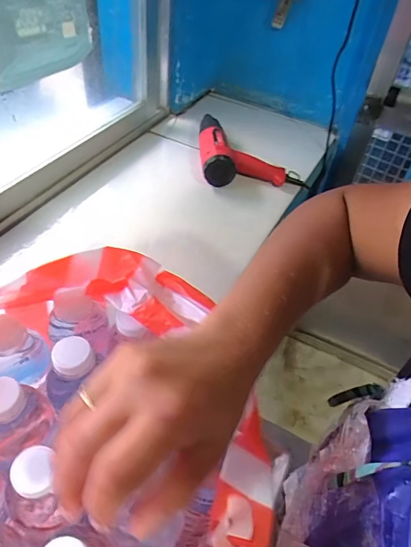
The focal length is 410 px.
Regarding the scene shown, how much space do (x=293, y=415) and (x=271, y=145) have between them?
3.140 feet

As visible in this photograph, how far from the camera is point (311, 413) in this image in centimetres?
151.9

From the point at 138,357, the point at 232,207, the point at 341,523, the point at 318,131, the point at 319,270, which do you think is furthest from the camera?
the point at 318,131

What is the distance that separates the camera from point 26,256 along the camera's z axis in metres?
0.738

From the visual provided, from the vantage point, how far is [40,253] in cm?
74.4

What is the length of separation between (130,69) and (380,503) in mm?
1100

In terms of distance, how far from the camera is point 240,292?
0.298 meters

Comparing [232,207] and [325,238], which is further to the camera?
[232,207]

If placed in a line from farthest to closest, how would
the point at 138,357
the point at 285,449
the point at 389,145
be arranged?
1. the point at 389,145
2. the point at 285,449
3. the point at 138,357

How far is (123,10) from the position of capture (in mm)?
979

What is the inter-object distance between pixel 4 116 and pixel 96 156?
32.2 cm

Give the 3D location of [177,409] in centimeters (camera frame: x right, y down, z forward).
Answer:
(-1.4, 6.5, 19.7)

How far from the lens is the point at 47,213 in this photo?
3.176 feet

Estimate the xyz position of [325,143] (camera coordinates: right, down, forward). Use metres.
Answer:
(0.321, -0.347, 1.108)

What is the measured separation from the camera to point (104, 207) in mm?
865

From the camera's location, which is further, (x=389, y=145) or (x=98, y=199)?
(x=389, y=145)

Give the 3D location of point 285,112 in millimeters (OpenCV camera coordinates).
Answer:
(226, -458, 1181)

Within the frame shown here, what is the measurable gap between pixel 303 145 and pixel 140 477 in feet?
3.533

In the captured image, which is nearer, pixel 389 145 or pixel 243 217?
pixel 243 217

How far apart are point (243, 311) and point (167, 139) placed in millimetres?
844

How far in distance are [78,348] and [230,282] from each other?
0.452 metres

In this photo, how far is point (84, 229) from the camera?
808mm

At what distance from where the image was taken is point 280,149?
113.3cm
